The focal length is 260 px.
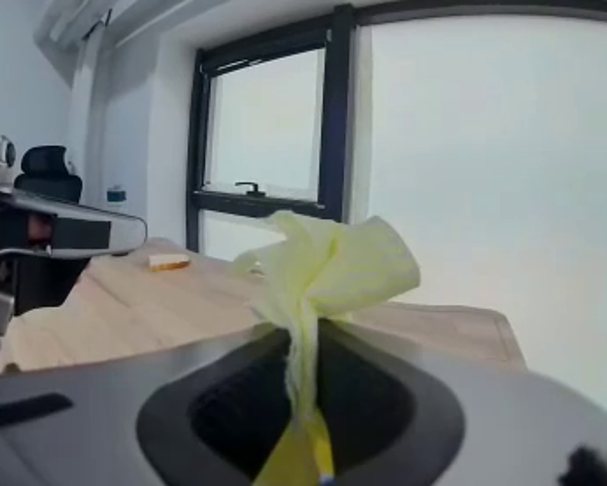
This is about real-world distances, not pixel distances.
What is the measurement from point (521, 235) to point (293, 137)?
102.4cm

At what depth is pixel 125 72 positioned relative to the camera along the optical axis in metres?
1.276

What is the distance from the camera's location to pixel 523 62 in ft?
2.076

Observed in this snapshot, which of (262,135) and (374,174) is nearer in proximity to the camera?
(374,174)

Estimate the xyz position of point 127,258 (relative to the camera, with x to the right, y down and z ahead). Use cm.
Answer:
(-63.6, 7.7, 87.5)

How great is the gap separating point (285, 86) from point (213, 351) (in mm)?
1287

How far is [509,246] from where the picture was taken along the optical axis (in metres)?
0.821

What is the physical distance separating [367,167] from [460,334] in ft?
2.368

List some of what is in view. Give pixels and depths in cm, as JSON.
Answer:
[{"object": "cloth", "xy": [328, 260], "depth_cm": 11.1}]

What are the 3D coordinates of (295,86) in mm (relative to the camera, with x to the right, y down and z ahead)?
(-40, -717, 1085)

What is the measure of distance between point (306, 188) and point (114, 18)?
1.707 m

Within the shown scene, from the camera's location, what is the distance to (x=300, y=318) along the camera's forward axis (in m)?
0.103

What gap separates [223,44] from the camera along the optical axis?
119.2 centimetres

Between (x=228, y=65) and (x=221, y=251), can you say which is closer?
(x=228, y=65)

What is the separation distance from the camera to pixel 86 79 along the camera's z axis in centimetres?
124.5

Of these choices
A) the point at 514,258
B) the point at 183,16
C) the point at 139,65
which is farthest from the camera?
the point at 139,65

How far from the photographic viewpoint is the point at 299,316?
10.3cm

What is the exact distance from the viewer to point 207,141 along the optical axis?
140.7cm
